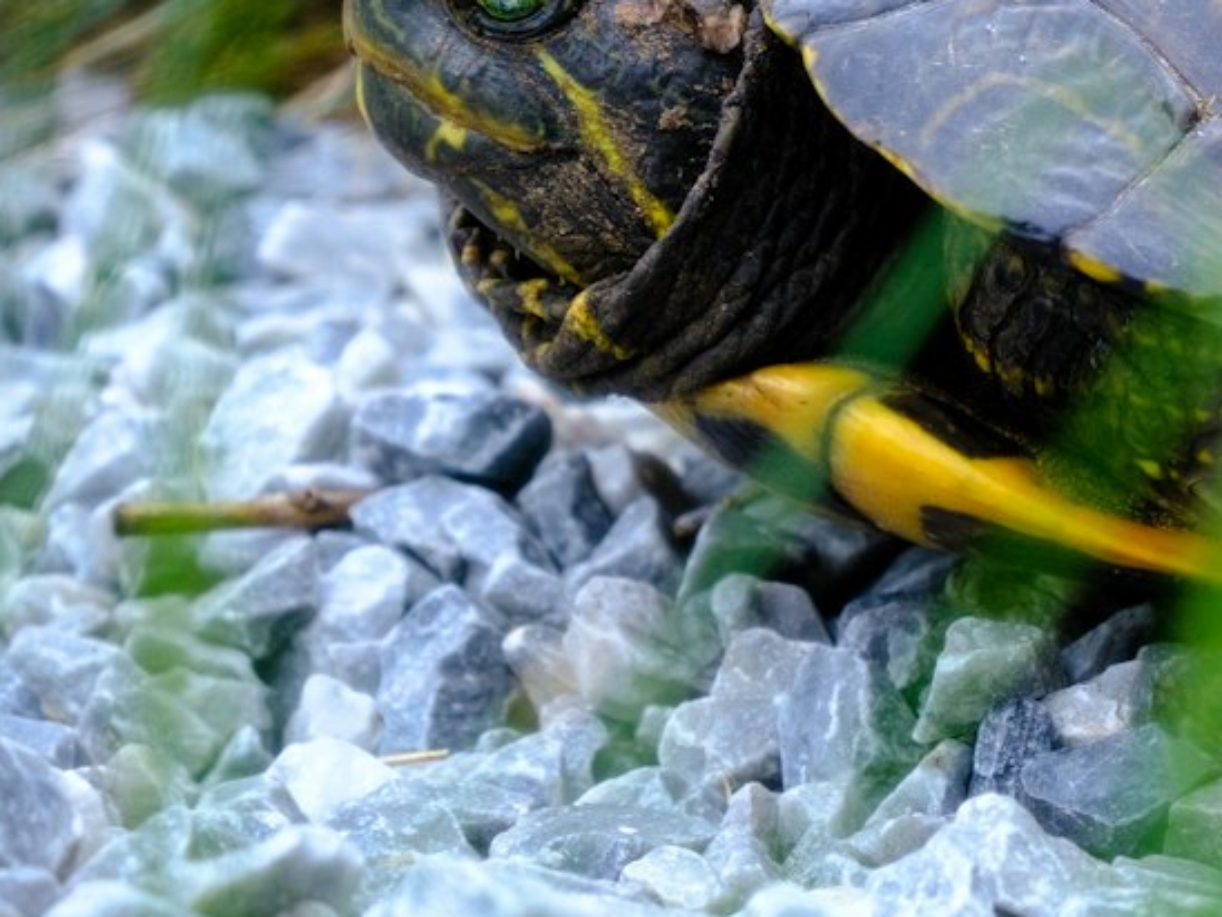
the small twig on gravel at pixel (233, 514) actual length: 2.8 cm
